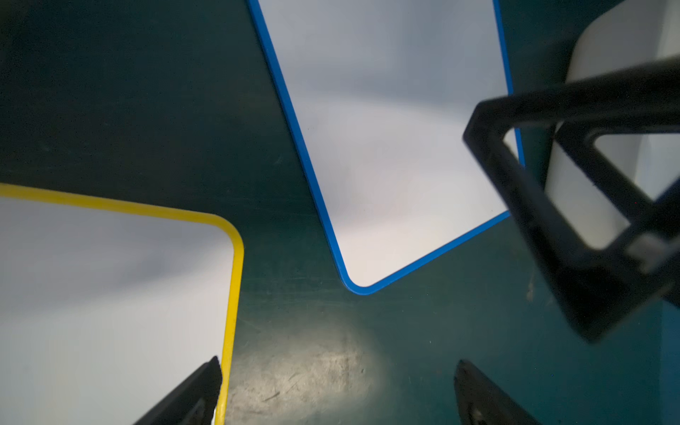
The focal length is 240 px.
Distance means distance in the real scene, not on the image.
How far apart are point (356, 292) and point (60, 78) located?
0.19m

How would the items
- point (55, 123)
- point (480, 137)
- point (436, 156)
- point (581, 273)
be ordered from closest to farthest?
point (581, 273) < point (480, 137) < point (55, 123) < point (436, 156)

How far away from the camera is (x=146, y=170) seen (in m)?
0.13

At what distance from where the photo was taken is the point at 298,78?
0.15m

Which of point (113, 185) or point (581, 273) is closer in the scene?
point (581, 273)

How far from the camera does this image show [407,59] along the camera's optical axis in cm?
17.7

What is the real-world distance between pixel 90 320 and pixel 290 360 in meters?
0.11

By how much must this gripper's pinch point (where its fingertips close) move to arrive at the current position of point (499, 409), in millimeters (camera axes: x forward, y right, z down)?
(-28, 46, -2)

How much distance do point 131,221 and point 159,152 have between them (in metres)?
0.04

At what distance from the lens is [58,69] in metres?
0.11

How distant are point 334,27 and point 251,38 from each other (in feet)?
0.18

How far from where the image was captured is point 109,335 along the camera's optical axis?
0.13 meters

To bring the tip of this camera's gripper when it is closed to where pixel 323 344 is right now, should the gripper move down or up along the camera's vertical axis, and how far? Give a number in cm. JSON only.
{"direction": "down", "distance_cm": 2.7}

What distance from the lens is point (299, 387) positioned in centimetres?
16.5

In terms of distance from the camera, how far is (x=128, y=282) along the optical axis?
5.00 inches

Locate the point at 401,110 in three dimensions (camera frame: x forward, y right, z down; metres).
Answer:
(0.178, 0.049, -0.081)

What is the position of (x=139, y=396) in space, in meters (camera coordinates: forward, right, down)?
(0.132, -0.110, 0.088)

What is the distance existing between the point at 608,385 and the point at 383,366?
36.6cm

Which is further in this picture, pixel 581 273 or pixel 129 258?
pixel 129 258

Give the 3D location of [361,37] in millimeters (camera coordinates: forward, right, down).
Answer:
(163, 17, -122)

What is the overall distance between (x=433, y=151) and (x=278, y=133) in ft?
0.40

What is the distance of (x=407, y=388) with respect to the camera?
0.20 meters

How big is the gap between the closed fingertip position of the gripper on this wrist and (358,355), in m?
0.10

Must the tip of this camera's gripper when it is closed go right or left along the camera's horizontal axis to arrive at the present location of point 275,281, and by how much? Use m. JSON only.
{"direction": "left", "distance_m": 0.040}

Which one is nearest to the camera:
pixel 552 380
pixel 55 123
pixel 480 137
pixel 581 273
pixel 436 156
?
pixel 581 273

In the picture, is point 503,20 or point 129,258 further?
point 503,20

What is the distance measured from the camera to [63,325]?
0.12 meters
